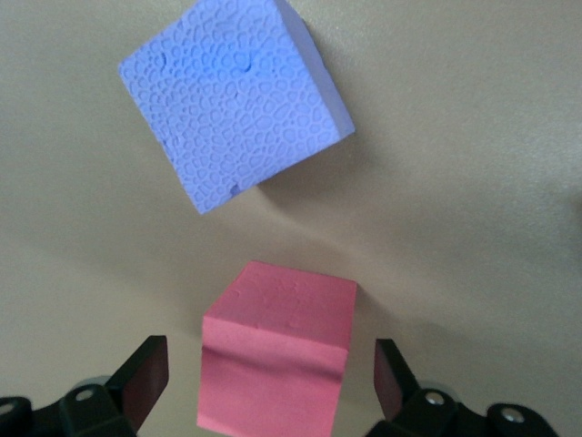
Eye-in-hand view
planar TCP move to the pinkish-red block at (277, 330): Right by 4 millimetres / up by 22 millimetres
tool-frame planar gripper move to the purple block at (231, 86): Left by 10 millimetres / up by 110 millimetres
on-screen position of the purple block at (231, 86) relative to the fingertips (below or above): Above
